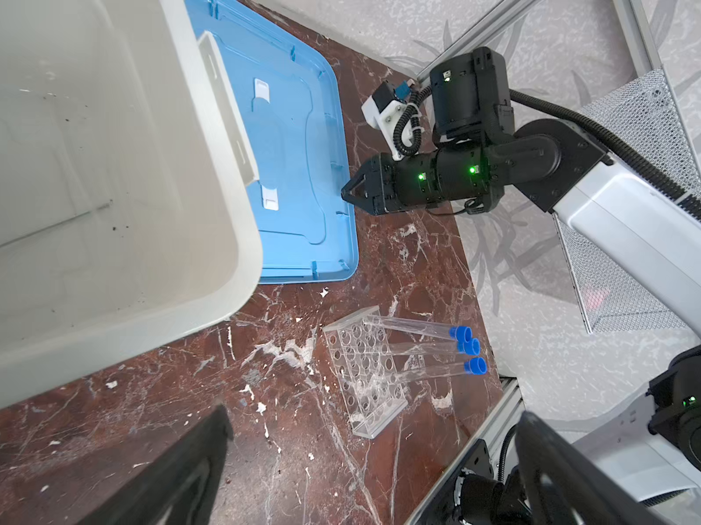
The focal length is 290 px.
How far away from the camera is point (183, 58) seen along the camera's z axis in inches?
6.15

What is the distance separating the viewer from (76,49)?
9.14 inches

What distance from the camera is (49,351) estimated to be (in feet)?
0.349

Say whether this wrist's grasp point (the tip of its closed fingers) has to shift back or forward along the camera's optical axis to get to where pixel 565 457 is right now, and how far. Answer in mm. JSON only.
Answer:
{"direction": "back", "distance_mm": 25}

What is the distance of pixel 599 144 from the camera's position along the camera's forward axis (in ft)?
0.764

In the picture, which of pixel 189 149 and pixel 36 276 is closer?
pixel 189 149

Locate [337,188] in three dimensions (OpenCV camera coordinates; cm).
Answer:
(-1.8, -10.3, 43.9)

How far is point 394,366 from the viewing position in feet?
1.458

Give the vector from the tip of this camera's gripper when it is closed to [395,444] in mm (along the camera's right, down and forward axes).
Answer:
(60, 191, 322)

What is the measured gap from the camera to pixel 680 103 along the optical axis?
0.436 m

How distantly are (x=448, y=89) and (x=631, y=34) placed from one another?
0.441m

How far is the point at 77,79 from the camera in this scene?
0.256 meters

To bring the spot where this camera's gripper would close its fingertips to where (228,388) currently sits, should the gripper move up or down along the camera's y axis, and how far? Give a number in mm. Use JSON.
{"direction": "down", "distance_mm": 65}

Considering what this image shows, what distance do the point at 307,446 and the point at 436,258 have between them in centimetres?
38.6

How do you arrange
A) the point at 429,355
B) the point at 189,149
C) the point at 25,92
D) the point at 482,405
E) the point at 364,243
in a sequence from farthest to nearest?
the point at 482,405
the point at 429,355
the point at 364,243
the point at 25,92
the point at 189,149

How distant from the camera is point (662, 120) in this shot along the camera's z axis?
0.410 metres

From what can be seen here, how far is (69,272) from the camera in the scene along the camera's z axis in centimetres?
24.3

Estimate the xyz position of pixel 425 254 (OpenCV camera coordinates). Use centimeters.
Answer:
(14.6, -1.4, 55.9)

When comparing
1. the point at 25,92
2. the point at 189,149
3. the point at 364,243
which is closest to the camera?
the point at 189,149

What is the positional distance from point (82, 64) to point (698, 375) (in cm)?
56.3

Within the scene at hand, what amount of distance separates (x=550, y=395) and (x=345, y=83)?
0.745 metres

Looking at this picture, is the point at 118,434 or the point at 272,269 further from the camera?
the point at 272,269

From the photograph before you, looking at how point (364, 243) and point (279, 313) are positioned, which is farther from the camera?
point (364, 243)

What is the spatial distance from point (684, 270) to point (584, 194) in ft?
0.286

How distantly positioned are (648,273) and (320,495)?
1.233ft

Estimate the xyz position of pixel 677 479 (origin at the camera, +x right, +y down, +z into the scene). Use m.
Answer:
(0.297, 0.184, 0.247)

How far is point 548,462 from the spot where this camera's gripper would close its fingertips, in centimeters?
5.0
